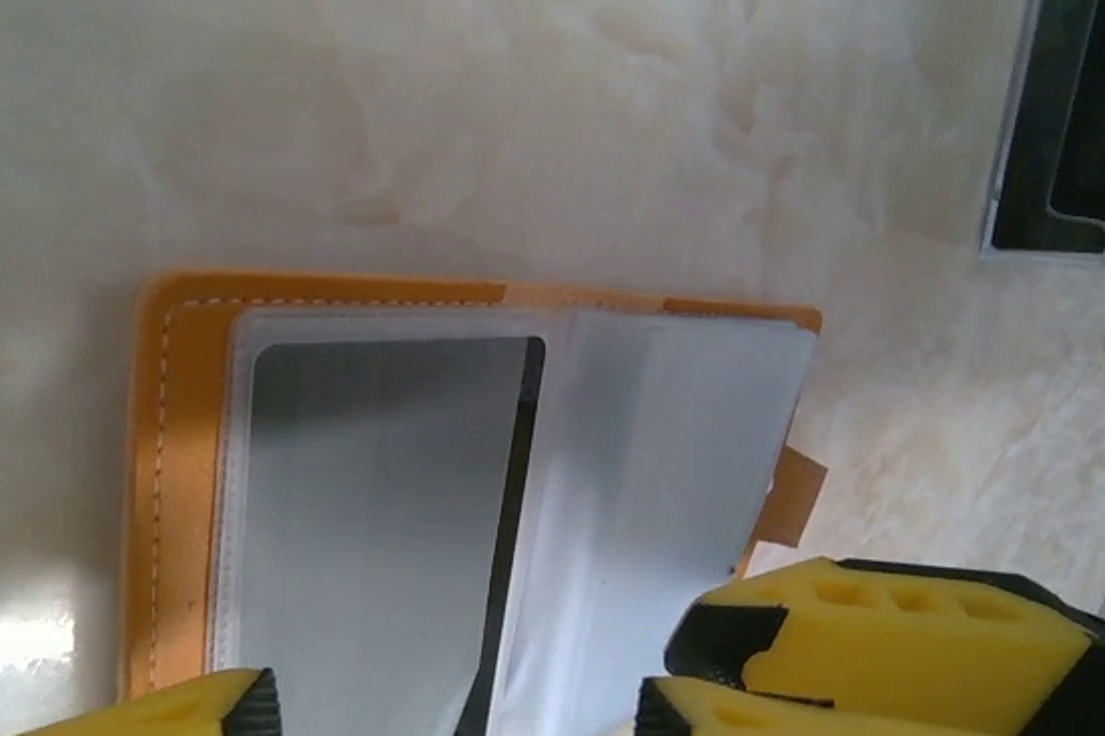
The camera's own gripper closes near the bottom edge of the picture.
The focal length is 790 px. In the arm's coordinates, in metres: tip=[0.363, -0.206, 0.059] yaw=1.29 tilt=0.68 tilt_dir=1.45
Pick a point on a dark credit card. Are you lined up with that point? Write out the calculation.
Dark credit card: pixel (396, 538)
Going straight down, the gripper lands at: (322, 594)
Gap right in the picture ~ 0.013 m
Gap up in the picture ~ 0.006 m
Picture right, in the arm's axes = (cos(yaw), sin(yaw)) = (cos(1.29), sin(1.29)) = (0.277, 0.961)
Picture up, in the arm's axes = (-sin(yaw), cos(yaw)) = (-0.961, 0.277)
Move = gap right * picture right + gap up * picture up = 0.013 * (0.277, 0.961) + 0.006 * (-0.961, 0.277) = (-0.002, 0.014) m
Target = tip + move = (0.363, -0.206) + (-0.002, 0.014) = (0.361, -0.192) m
Length of the move = sqrt((-0.002)**2 + 0.014**2) = 0.014 m
Lined up (within 0.02 m)? 0.014 < 0.02, so yes
